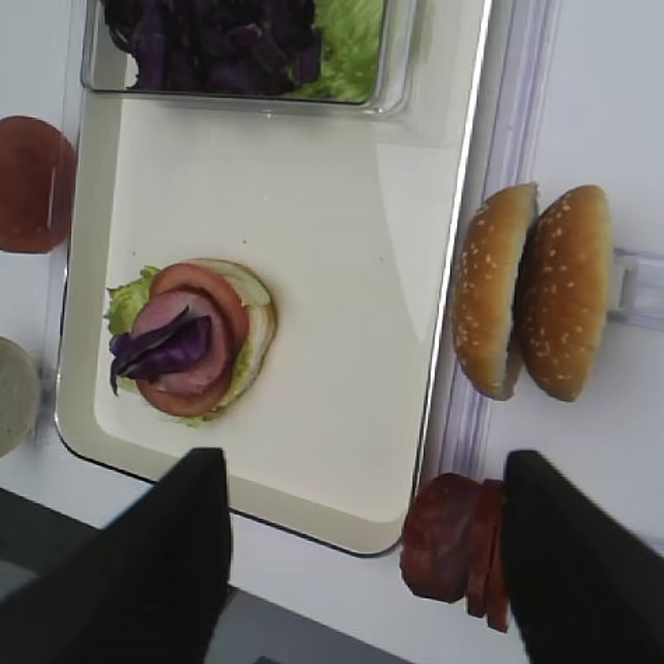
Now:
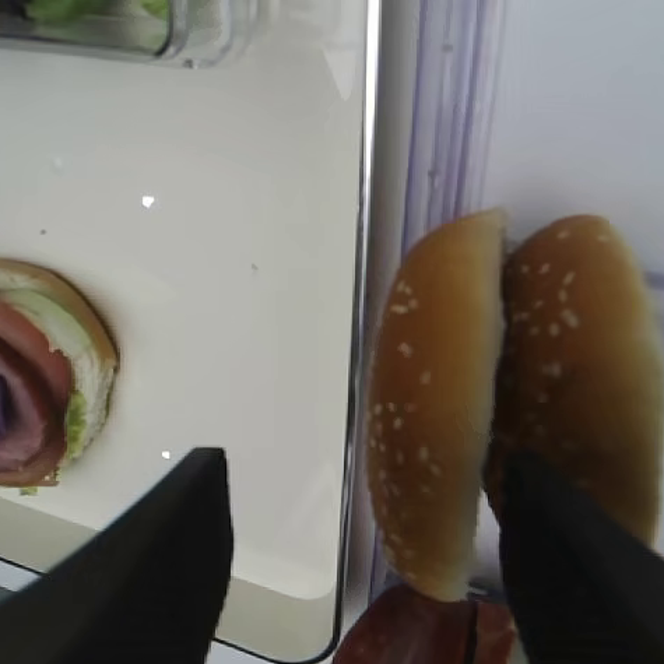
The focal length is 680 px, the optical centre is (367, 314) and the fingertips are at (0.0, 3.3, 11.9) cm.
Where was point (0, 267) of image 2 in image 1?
[214, 260]
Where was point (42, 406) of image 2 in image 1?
[228, 342]
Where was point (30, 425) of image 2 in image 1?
[217, 355]
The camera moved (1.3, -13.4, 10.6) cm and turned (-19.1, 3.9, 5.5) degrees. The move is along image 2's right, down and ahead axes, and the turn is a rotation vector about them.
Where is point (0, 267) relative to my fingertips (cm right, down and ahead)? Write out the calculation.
Match in image 1: (214, 260)
Lens distortion: small
Without the rotation = (214, 260) rotated by (19.1, -3.9, -5.5) degrees = (132, 33)
Shift in y = 33 - 267 = -234 px
Pixels from centre = 33 - 314 = -281 px
Depth = (focal length × move down - pixels from centre × move ahead) / shift = (680 × (-13.4) - (-281) × 10.6) / (-234) = (-9112 - (-2978.6)) / (-234) = -6133.4 / (-234) = 26.2 cm
Right of the camera = (x - centre x) × depth / focal length = (0 - 367) × 26.2 / 680 = -14.1 cm
Down from the camera = (y - centre y) × depth / focal length = (267 - 314) × 26.2 / 680 = -1.8 cm
Offset = (right, down, depth) - fingertips = (-14.1, -1.8, 26.2) - (0.0, 3.3, 11.9) = (-14.1, -5.1, 14.3) cm
Would the fingertips close on that exact spot? no
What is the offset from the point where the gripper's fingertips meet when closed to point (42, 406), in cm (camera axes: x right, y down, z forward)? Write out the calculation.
Match in image 1: (228, 342)
Lens distortion: small
Without the rotation = (228, 342) rotated by (19.1, -3.9, -5.5) degrees = (164, 125)
Shift in y = 125 - 406 = -281 px
Pixels from centre = 125 - 314 = -189 px
Depth = (focal length × move down - pixels from centre × move ahead) / shift = (680 × (-13.4) - (-189) × 10.6) / (-281) = (-9112 - (-2003.4)) / (-281) = -7108.6 / (-281) = 25.3 cm
Right of the camera = (x - centre x) × depth / focal length = (42 - 367) × 25.3 / 680 = -12.1 cm
Down from the camera = (y - centre y) × depth / focal length = (406 - 314) × 25.3 / 680 = 3.4 cm
Offset = (right, down, depth) - fingertips = (-12.1, 3.4, 25.3) - (0.0, 3.3, 11.9) = (-12.1, 0.1, 13.4) cm
Would the fingertips close on that exact spot? no
